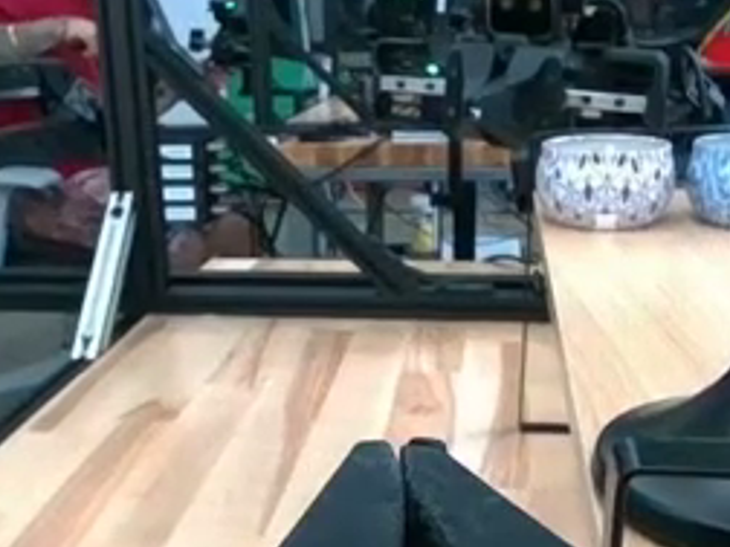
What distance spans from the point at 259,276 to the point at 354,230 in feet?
0.38

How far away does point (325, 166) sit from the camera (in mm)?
1802

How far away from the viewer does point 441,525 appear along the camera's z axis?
0.08 m

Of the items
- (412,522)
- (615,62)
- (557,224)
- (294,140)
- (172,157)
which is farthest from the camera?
(294,140)

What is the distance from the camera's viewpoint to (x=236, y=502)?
491 millimetres

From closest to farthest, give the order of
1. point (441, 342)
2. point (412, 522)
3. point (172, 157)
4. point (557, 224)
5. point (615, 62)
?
point (412, 522) < point (557, 224) < point (615, 62) < point (441, 342) < point (172, 157)

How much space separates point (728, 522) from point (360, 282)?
0.64m

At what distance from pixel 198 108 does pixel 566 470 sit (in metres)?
0.41

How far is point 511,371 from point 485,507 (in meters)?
0.59

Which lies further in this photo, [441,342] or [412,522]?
[441,342]

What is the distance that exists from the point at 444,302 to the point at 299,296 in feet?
0.40

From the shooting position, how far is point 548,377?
0.65m

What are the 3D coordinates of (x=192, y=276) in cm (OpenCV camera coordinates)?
(-15.5, 0.3, 84.2)

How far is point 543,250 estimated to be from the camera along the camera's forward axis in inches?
15.96

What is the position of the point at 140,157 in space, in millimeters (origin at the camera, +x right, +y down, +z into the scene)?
(-183, -94, 769)

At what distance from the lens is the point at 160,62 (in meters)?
0.75

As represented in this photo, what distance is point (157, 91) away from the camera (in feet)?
2.52

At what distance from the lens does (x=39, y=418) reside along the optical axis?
1.969 feet

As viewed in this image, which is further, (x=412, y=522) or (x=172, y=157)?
(x=172, y=157)

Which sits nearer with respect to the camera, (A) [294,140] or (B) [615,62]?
(B) [615,62]

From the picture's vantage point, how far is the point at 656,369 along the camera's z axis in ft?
0.88

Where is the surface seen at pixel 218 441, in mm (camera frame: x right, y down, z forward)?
(-89, 101, 563)

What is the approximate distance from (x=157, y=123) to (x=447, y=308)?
281mm
